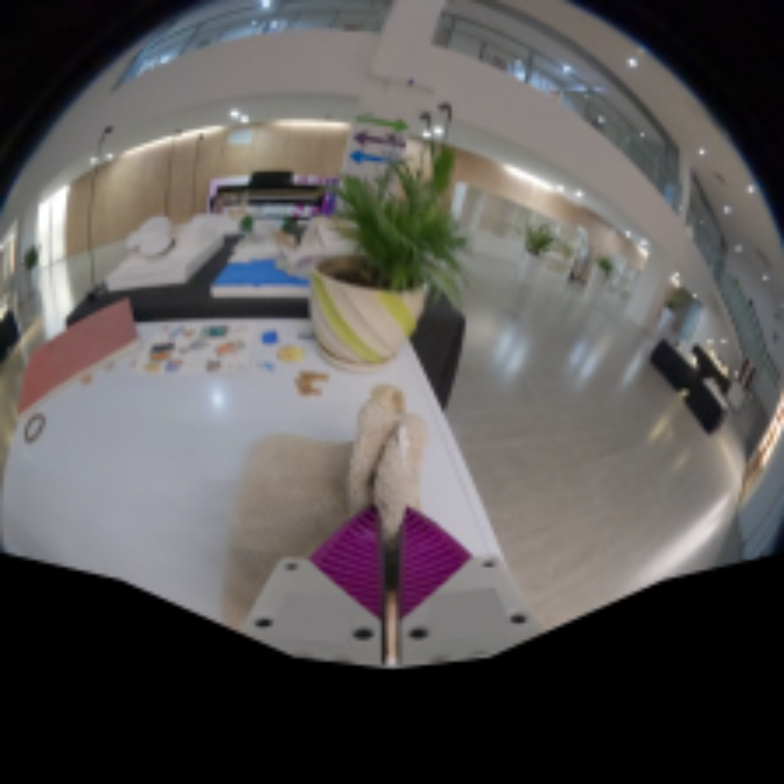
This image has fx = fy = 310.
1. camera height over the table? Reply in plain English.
The camera is at 28.8 cm.
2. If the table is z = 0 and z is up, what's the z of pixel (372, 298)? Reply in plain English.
It's 13.9 cm up.
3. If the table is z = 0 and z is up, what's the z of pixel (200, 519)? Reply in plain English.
It's 0.0 cm up.
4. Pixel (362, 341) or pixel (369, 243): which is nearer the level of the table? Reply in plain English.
Pixel (362, 341) is lower.
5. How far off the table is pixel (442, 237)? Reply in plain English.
It's 22.9 cm up.
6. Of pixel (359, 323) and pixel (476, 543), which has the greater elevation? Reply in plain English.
Pixel (359, 323) is higher.
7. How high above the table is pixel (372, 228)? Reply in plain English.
Its height is 22.2 cm.
